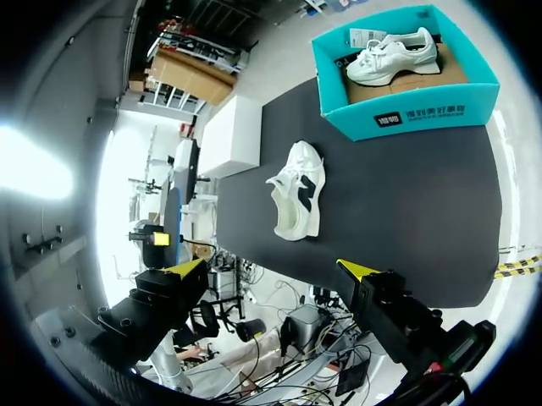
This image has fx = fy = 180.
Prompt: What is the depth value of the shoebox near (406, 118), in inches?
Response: It's 10in away.

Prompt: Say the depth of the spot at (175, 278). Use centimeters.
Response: That's 7cm.

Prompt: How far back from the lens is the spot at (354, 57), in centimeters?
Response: It's roughly 38cm from the lens.

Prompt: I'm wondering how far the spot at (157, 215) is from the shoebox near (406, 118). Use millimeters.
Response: Approximately 4553mm.

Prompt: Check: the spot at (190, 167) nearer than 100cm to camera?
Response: No

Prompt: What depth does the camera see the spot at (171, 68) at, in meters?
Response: Somewhere near 2.22m.

